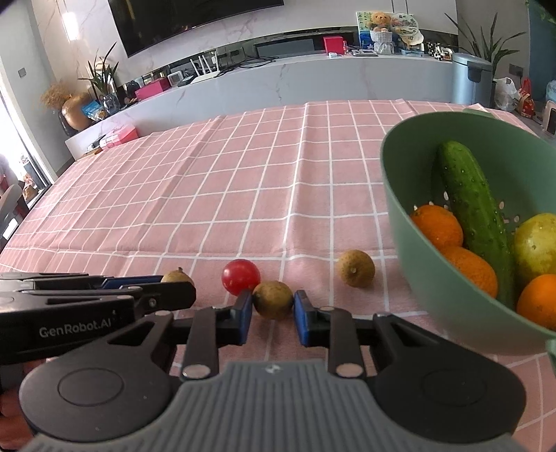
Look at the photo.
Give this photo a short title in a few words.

Robot gripper at a striped table

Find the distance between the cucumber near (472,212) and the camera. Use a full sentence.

The distance between the lens and the cucumber near (472,212) is 131 mm.

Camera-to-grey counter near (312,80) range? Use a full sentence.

The distance between the lens and the grey counter near (312,80) is 1313 mm.

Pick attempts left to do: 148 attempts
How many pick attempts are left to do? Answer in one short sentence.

There are 148 attempts left to do.

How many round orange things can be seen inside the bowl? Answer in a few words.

Three orange things

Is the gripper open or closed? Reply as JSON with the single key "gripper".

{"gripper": "closed"}

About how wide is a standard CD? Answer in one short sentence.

A standard CD is about 12 centimetres across.

